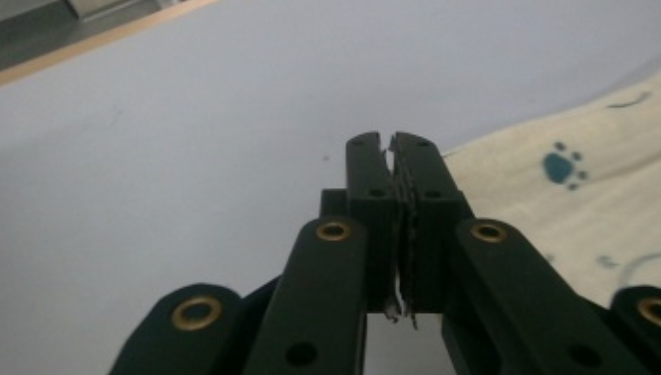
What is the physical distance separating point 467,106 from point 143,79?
15.6cm

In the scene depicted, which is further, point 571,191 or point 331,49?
point 331,49

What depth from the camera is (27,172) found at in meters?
0.186

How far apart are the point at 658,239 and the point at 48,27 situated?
159.3cm

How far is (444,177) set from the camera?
9.1 centimetres

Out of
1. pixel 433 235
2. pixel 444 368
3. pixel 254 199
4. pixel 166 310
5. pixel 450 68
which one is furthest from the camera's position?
pixel 450 68

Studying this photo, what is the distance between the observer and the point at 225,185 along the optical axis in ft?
0.560

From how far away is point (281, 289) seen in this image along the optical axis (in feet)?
0.210

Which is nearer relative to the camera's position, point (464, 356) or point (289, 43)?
point (464, 356)

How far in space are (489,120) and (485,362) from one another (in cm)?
12.5

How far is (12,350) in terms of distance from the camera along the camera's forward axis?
0.145m

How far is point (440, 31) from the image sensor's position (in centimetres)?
20.5

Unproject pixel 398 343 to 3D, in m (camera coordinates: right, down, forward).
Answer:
(0.022, 0.049, 0.131)

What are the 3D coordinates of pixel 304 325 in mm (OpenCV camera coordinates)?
(-3, 19, 57)

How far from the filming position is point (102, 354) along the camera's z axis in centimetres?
14.1

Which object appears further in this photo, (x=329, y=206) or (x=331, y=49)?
(x=331, y=49)

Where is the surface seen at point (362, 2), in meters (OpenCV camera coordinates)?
(0.017, -0.100, 0.223)

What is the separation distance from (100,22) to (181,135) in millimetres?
1390

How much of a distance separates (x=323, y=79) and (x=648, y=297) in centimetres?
16.0

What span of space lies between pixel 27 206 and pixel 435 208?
0.171 meters

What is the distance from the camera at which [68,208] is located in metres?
0.173

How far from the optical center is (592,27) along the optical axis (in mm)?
194

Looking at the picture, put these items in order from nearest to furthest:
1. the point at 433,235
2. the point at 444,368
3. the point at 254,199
the point at 433,235
the point at 444,368
the point at 254,199
